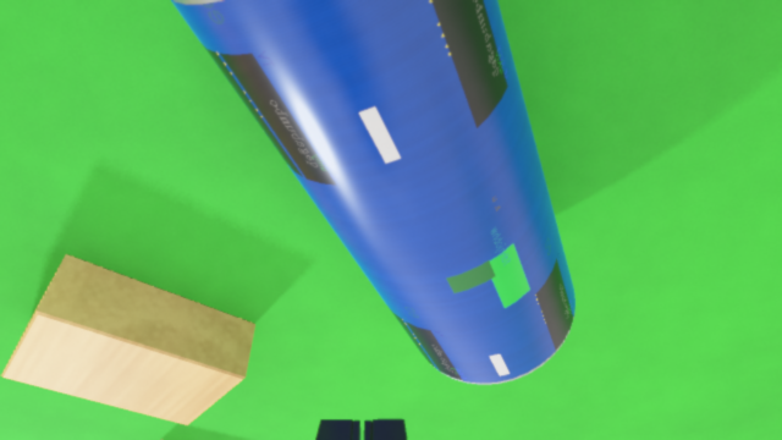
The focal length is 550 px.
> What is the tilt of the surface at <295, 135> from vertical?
61 degrees.
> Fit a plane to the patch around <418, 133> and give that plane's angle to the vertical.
73 degrees.
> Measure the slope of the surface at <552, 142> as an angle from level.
0 degrees.
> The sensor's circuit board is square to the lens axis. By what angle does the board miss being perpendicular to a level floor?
43 degrees.
